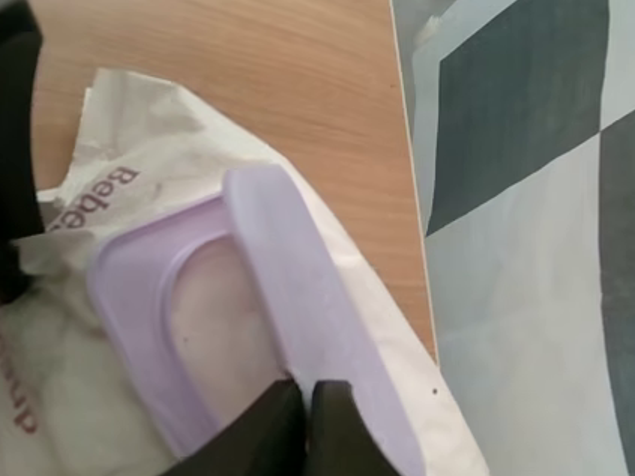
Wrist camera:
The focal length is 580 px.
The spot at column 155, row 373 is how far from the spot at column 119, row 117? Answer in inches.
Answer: 3.3 in.
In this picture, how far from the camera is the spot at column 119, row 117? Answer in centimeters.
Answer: 18.0 cm.
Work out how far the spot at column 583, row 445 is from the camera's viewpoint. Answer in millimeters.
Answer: 220 mm.
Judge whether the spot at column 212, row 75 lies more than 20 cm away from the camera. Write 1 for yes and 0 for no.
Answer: 1
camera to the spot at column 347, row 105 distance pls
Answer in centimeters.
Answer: 27.9 cm.
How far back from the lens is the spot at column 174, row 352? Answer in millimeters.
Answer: 136 mm.
